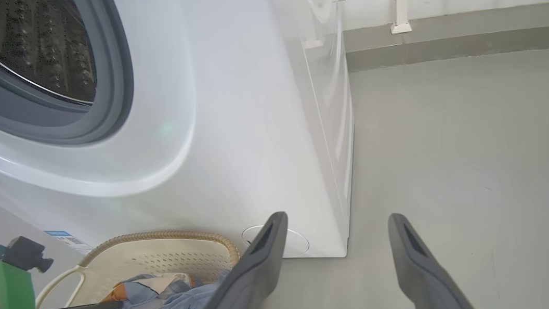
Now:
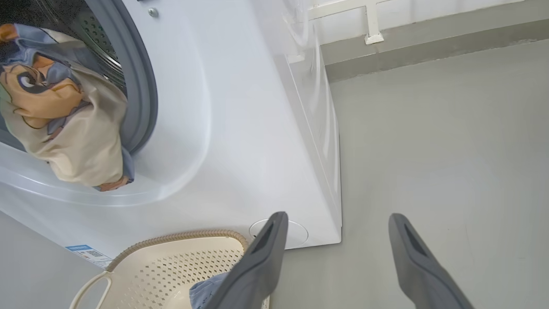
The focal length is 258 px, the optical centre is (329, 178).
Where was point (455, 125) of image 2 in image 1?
[486, 132]
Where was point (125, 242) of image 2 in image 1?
[106, 232]
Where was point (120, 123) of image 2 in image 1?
[89, 104]
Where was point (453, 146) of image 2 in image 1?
[482, 156]
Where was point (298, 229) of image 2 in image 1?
[297, 238]
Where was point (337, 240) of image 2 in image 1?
[342, 253]
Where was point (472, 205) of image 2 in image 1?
[501, 229]
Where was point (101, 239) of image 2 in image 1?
[80, 226]
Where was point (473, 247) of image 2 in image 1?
[500, 281]
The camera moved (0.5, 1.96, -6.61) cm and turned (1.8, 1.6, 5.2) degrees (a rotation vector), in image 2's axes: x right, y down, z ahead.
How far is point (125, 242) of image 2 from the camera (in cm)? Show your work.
Match in image 1: (106, 232)
Lens distortion: too large to triangulate
Estimated depth ≈ 48.2 cm
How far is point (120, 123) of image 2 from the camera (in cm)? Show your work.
Match in image 1: (89, 104)
Lens distortion: too large to triangulate
Estimated depth ≈ 31.6 cm
